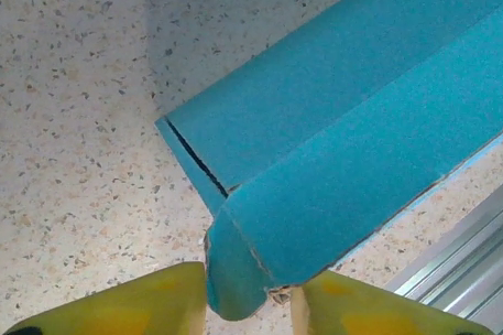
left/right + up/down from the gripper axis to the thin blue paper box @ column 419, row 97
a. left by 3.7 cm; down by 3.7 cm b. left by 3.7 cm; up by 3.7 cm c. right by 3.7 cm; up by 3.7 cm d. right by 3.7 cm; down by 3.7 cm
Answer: c. right by 3.7 cm; up by 3.7 cm
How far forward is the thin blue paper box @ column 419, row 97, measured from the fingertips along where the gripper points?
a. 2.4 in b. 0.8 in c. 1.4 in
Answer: b. 0.8 in
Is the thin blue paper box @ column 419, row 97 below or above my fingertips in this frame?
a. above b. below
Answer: a. above
